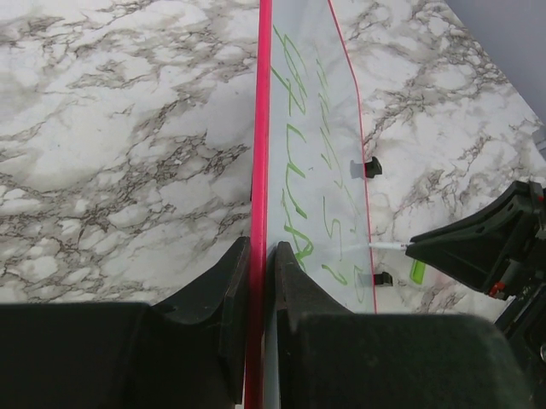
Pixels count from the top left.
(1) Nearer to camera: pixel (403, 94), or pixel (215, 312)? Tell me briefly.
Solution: That would be pixel (215, 312).
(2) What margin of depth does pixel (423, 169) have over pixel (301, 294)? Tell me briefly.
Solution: By about 41.6 cm.
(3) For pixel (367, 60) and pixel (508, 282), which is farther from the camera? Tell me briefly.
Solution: It would be pixel (367, 60).
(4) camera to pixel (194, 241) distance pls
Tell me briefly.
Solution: Around 36.8 cm.
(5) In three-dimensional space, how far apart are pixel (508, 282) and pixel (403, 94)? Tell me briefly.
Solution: ~35.2 cm
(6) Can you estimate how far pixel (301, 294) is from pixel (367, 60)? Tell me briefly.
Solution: Estimated: 54.9 cm.
